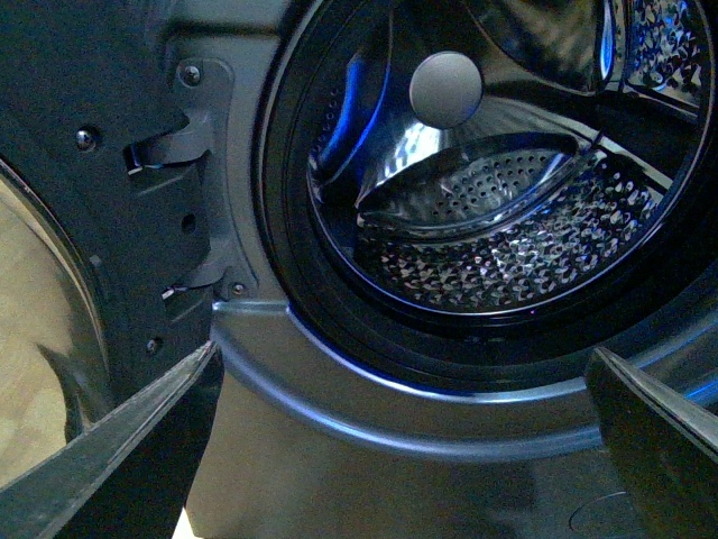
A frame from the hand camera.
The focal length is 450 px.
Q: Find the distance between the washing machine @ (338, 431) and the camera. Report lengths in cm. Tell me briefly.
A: I'd estimate 41.4 centimetres.
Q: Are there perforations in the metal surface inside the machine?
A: Yes, the metal surface inside the machine has many small holes.
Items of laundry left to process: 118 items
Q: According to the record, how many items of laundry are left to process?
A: There are 118 items of laundry left to process.
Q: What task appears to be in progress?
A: Possibly inspecting or unloading a washing machine.
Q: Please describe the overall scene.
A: The photo shows a front-loading washing machine with its door swung open to the left, exposing a shiny, perforated metal drum. The machine's body is dark grey, and bluish reflections appear on its surfaces. Two dark gripper fingers extend into the view from the lower left and lower right.
